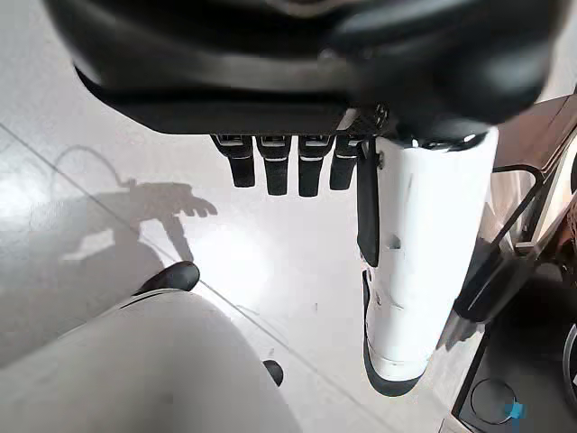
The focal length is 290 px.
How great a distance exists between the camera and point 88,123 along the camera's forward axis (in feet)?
1.563

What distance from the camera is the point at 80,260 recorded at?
0.466m

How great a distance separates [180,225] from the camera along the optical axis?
0.530 metres

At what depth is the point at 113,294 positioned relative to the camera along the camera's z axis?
0.483 meters

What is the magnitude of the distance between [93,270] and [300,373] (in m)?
0.434

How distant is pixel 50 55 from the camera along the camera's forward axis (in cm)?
45.4

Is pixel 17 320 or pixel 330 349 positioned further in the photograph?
pixel 330 349

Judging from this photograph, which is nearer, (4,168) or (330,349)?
(4,168)

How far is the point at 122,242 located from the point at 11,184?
6.72 inches

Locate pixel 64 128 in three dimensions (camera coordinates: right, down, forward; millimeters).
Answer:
(-368, -132, 461)

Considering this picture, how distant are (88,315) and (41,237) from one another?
14.1 cm

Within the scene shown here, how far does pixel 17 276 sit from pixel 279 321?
435 mm

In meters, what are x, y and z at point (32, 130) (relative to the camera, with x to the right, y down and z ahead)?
(-0.402, -0.124, 0.442)

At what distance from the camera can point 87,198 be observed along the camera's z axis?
0.471 m

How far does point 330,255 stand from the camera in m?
0.654

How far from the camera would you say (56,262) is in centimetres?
45.3

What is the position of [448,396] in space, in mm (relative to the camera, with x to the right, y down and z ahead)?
(400, 487, 768)

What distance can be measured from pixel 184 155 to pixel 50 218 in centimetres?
22.8

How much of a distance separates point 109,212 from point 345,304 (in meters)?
0.500

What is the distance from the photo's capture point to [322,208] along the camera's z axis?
0.659m
